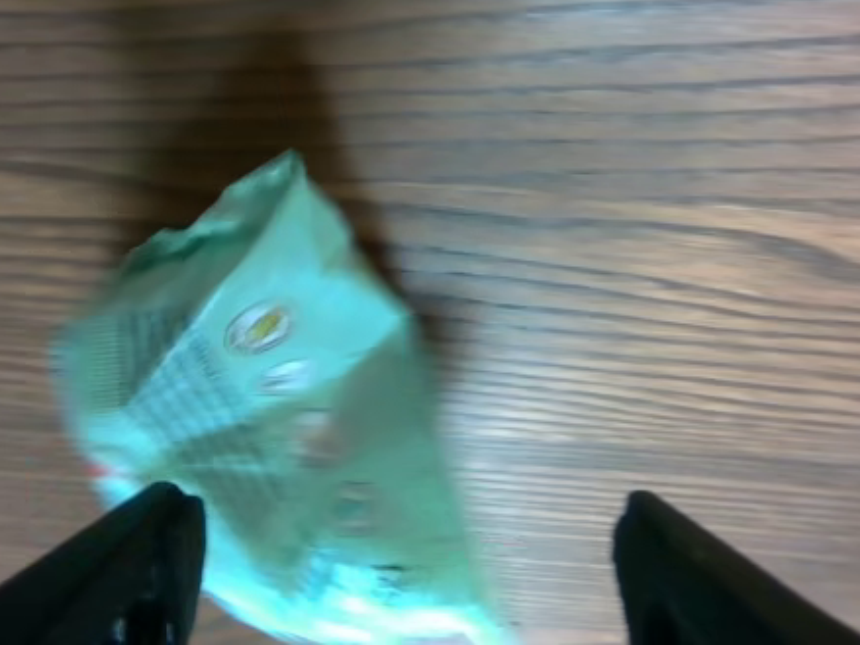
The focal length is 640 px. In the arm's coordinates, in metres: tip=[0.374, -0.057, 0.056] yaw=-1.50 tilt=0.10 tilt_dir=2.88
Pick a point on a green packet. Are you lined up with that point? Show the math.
Green packet: pixel (247, 379)
Going straight down, the gripper lands at: (409, 299)
Error right in the image ≈ -0.028 m
Error up in the image ≈ 0.006 m, ignoring height (the point only appears below the landing spot because of the viewpoint)
Image right, in the arm's axes = (cos(yaw), sin(yaw)) = (cos(-1.50), sin(-1.50)) = (0.071, -0.997)
Image up, in the arm's axes = (-sin(yaw), cos(yaw)) = (0.997, 0.071)
Move = error right × image right + error up × image up = -0.028 × (0.071, -0.997) + 0.006 × (0.997, 0.071) = (0.004, 0.028) m
Target = tip + move = (0.374, -0.057) + (0.004, 0.028) = (0.378, -0.029) m
Distance to move = √(0.004² + 0.028²) = 0.028 m
Lined up (within 0.02 m)? 0.028 ≥ 0.02, so no
